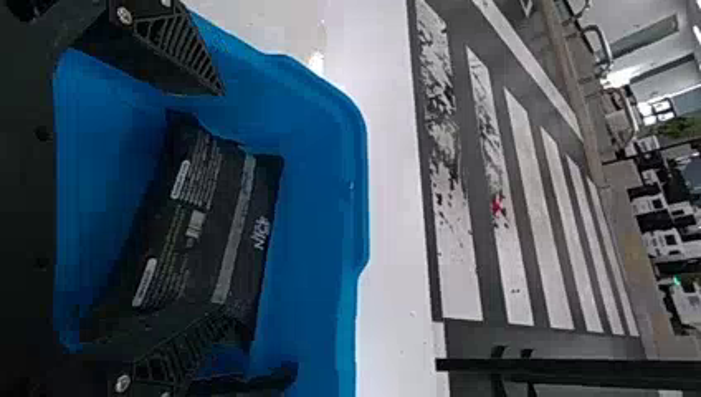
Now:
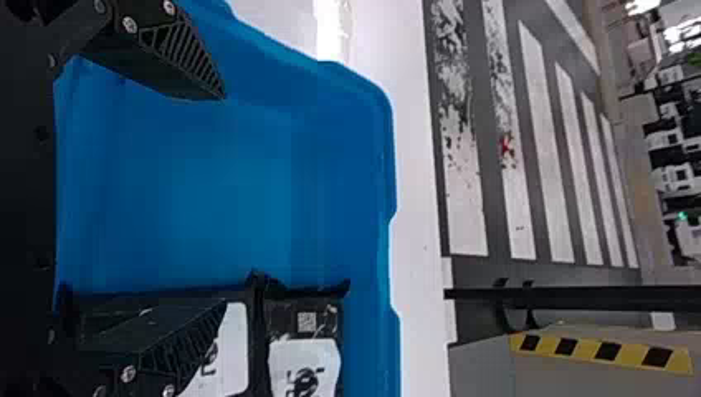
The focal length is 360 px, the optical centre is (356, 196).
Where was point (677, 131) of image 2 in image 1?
[660, 196]
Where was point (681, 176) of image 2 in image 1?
[671, 240]
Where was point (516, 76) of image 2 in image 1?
[504, 138]
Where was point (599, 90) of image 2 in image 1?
[583, 154]
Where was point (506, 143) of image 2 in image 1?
[498, 202]
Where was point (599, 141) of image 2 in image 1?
[587, 204]
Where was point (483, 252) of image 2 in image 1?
[478, 316]
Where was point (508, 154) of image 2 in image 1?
[500, 213]
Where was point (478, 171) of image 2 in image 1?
[470, 230]
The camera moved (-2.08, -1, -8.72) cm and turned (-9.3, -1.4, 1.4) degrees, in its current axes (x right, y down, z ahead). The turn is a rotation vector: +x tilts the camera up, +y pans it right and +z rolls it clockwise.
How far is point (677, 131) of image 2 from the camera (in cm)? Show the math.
Same point in image 1: (660, 196)
Lens distortion: small
Without the rotation = (660, 196) rotated by (9.3, 1.4, -1.4) degrees = (679, 129)
Parallax in x = 679 - 677 = 2 px, too small to triangulate
Estimated depth ≈ 702.1 cm
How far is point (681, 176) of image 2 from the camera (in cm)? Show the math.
Same point in image 1: (671, 240)
Lens distortion: small
Without the rotation = (671, 240) rotated by (9.3, 1.4, -1.4) degrees = (686, 174)
Parallax in x = 686 - 681 = 5 px, too small to triangulate
Estimated depth ≈ 698.1 cm
